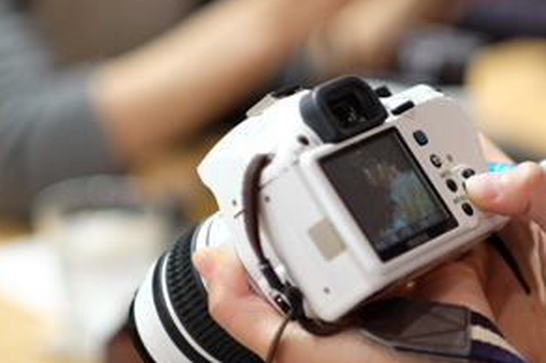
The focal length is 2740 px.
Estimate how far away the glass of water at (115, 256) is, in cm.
129.4
